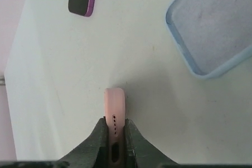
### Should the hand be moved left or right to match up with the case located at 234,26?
Confirmed: right.

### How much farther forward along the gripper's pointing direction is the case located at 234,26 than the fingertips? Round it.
Still 5 cm.

